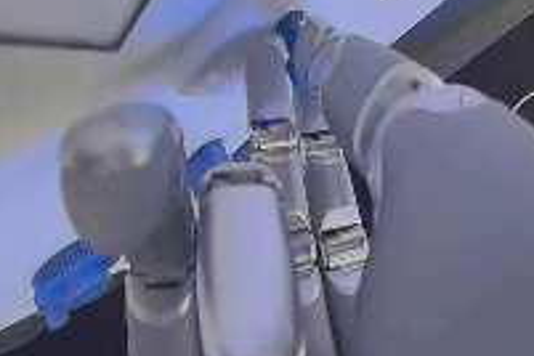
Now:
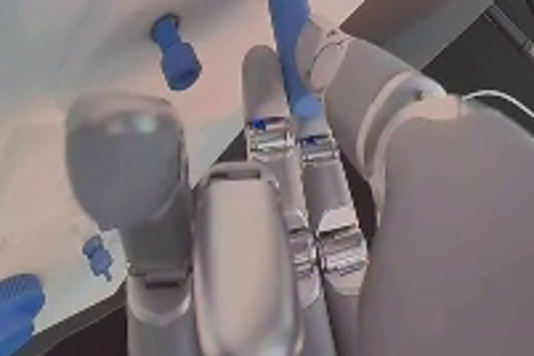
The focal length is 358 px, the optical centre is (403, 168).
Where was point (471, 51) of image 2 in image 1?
[533, 44]
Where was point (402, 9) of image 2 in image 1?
out of view
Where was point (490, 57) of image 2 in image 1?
out of view
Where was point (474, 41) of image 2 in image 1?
out of view
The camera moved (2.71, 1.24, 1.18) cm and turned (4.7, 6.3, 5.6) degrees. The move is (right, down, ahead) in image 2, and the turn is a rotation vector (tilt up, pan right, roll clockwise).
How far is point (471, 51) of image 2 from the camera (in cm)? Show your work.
In image 1: (533, 44)
Lens distortion: too large to triangulate
Depth by eye: about 64.2 cm
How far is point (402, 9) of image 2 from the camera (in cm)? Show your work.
In image 1: out of view, so can't triangulate
Depth by eye: about 31.1 cm
